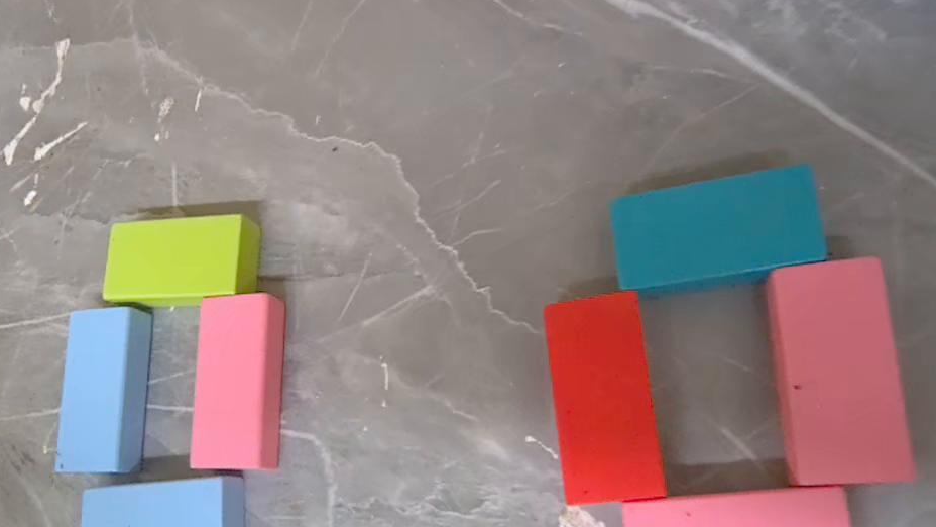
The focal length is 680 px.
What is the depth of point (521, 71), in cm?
25.1
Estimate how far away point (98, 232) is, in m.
0.290
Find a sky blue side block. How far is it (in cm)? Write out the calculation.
Pixel: (104, 385)
Opposite edges: (63, 387), (146, 394)
Span in the image = √((146 − 63)² + (394 − 387)²) = 83 px
Actual span ≈ 3.3 cm
Distance = focal length × actual span / span in the image = 680 × 3.3 / 83 = 27.0 cm
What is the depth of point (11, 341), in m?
0.291
